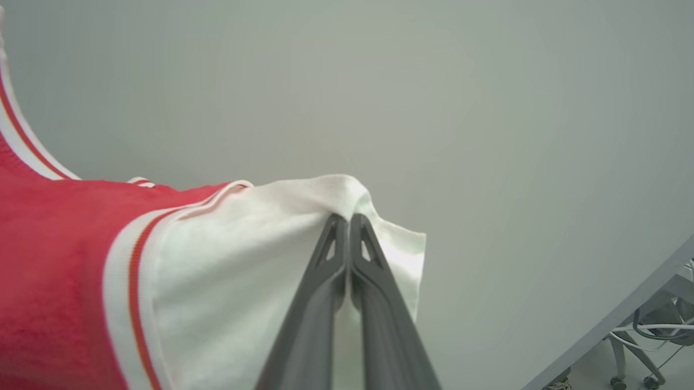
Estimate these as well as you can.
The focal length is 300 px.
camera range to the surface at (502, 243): 17.6 in
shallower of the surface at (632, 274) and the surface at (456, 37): The surface at (456, 37)
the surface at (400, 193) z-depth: 17.5 in
